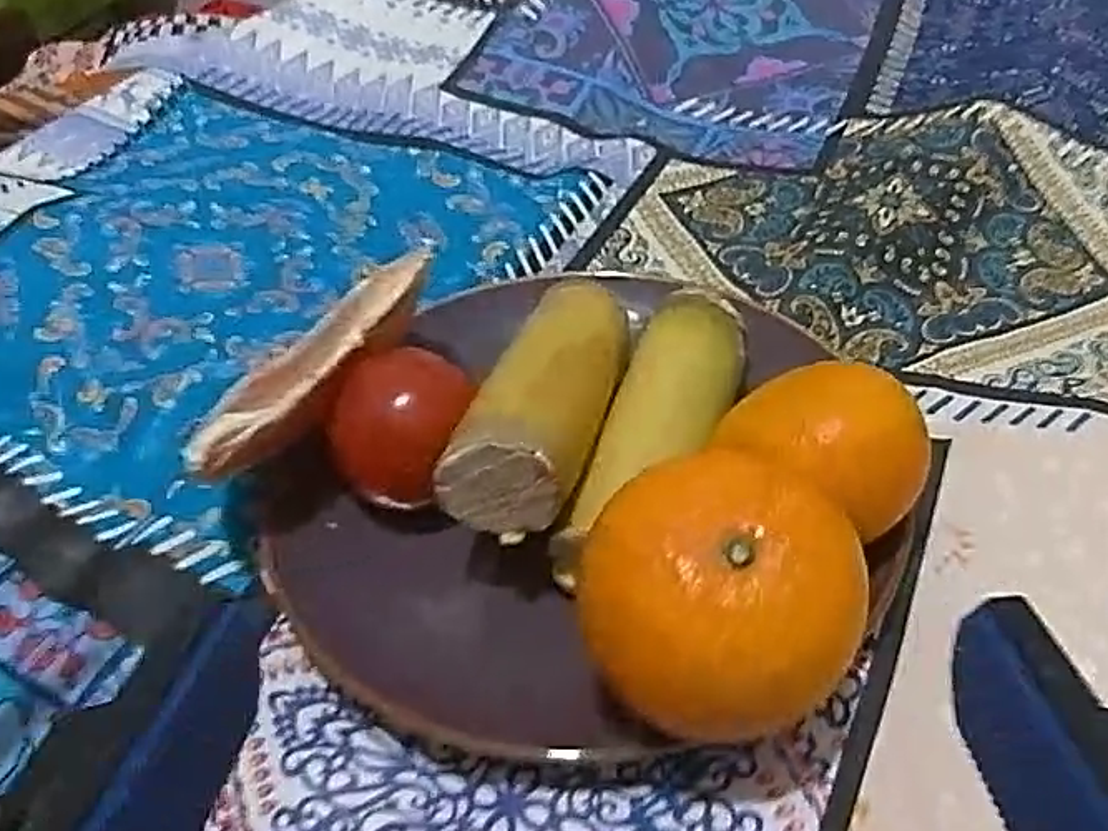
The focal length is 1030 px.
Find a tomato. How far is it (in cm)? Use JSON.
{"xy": [404, 421], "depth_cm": 29.2}
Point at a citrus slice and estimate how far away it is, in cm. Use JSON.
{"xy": [308, 363], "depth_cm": 30.1}
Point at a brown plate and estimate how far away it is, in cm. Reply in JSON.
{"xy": [397, 662], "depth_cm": 26.5}
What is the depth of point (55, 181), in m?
0.456
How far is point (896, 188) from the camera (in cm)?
42.2
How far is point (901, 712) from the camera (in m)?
0.256
